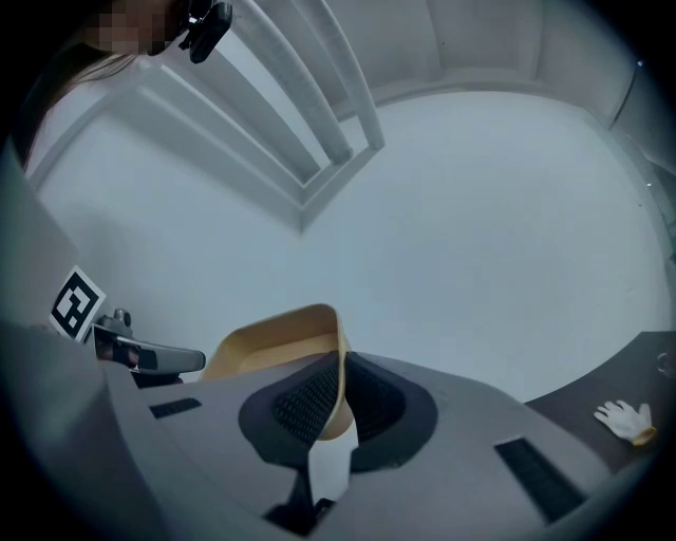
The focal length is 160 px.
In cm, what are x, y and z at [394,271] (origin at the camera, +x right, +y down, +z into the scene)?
(22.8, -0.3, 65.1)

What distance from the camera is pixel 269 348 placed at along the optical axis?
0.593ft

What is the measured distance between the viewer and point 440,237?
1.965 ft

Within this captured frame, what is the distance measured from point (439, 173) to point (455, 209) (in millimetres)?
227

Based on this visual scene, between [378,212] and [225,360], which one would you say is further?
[378,212]

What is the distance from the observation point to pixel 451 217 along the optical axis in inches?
23.42

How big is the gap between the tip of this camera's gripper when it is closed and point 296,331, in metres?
0.077

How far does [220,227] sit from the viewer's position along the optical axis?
1.482 feet

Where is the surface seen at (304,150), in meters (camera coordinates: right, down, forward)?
(-0.212, -0.719, 0.803)

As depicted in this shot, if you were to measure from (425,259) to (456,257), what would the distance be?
130 mm

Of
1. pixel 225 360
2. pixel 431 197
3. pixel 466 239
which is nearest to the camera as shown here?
pixel 225 360

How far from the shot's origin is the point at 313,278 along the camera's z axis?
2.672 ft

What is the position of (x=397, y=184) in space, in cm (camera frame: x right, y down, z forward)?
(29.5, -45.0, 73.7)

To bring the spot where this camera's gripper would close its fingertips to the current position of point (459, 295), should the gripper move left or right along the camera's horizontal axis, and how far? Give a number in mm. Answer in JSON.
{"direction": "right", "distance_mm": 461}

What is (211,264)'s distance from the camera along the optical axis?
422 millimetres

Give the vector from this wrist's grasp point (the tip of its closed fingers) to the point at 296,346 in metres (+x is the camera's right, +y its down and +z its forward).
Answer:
(-0.044, 0.033, 0.065)

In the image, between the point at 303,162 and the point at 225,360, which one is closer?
the point at 225,360

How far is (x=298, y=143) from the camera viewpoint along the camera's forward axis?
0.745m

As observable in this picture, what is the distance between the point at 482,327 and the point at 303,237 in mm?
952

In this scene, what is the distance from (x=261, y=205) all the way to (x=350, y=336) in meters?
0.697

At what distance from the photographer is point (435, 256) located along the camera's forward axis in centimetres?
59.3

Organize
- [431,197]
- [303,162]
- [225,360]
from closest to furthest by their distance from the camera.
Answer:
[225,360]
[431,197]
[303,162]

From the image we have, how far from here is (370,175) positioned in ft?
2.678

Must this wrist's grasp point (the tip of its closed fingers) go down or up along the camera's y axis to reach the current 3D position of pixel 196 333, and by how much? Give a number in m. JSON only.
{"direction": "down", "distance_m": 0.125}

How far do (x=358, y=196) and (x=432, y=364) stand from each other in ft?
2.812

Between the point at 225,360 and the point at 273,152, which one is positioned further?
the point at 273,152

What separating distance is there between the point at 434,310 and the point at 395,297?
0.160 m
